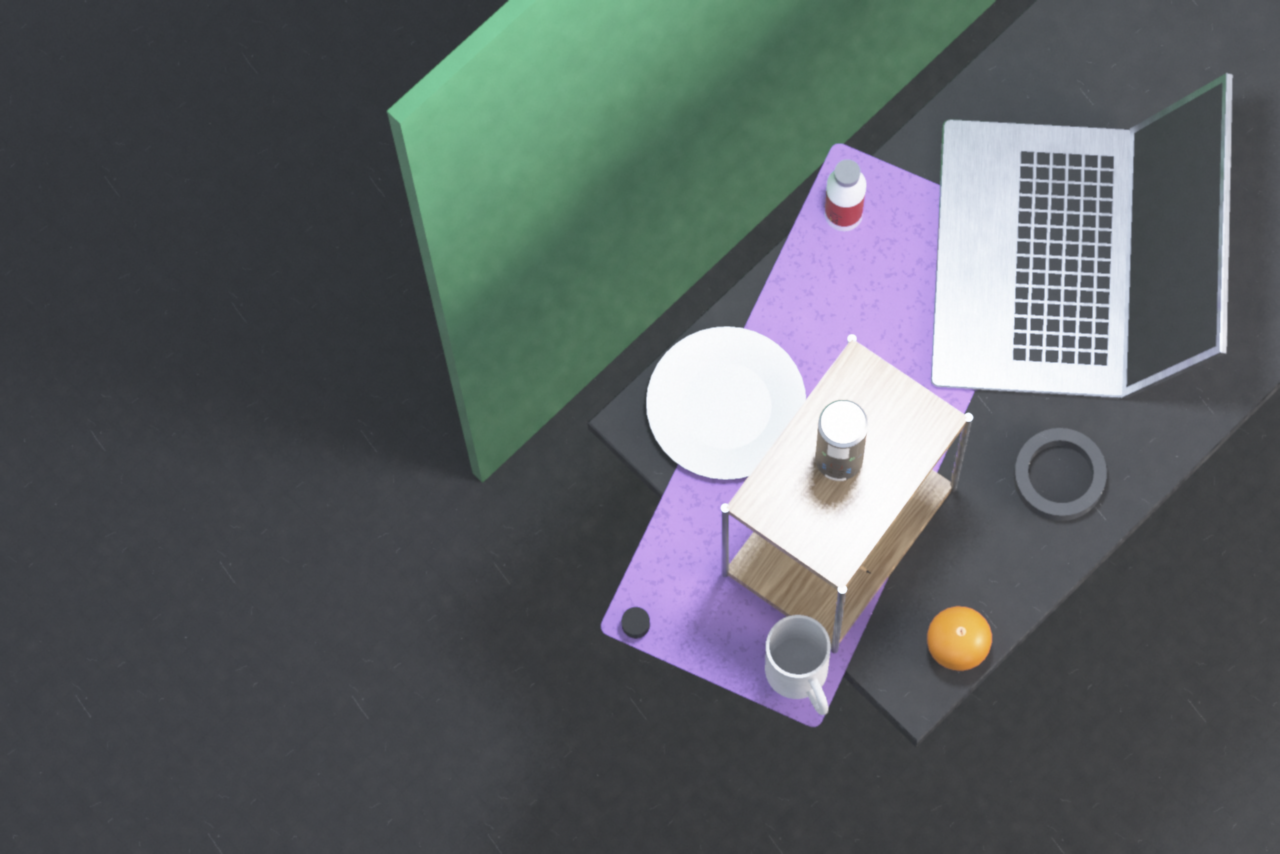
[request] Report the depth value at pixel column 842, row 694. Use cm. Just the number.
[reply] 497
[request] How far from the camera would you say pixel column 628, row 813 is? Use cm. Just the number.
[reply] 493
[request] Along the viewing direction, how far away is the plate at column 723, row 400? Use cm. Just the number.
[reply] 423
